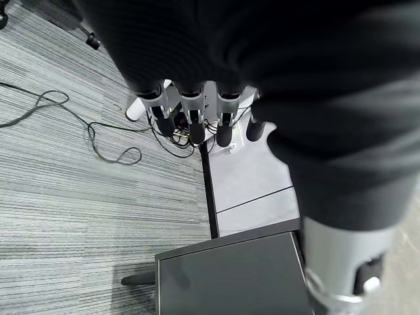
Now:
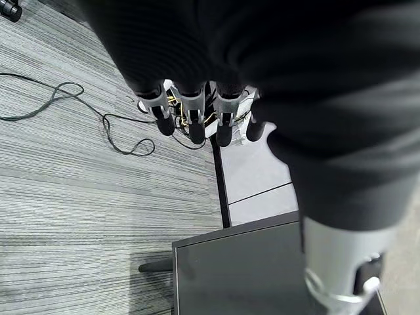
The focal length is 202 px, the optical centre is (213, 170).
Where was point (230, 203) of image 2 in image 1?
[218, 211]
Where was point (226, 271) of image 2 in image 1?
[208, 284]
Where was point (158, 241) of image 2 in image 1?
[143, 252]
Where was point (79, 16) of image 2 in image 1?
[68, 24]
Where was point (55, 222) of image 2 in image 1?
[33, 234]
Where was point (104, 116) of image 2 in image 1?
[89, 124]
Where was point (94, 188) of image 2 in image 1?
[77, 198]
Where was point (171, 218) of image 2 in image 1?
[157, 228]
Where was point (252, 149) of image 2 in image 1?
[240, 158]
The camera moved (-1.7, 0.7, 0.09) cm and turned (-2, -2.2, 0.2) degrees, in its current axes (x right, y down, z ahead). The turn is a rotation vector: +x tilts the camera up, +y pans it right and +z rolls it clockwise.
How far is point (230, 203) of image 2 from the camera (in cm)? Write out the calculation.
Match in image 1: (218, 211)
Lens distortion: small
Corrected for the turn = (218, 211) rotated by (2, 2.2, -0.2) degrees = (226, 204)
Parallax in x = 226 - 230 = -4 px, too small to triangulate
Depth by eye: about 92.9 cm
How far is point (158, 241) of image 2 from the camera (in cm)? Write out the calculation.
Match in image 1: (143, 252)
Lens distortion: small
Corrected for the turn = (143, 252) rotated by (2, 2.2, -0.2) degrees = (153, 243)
Parallax in x = 153 - 158 = -5 px, too small to triangulate
Depth by eye: about 68.9 cm
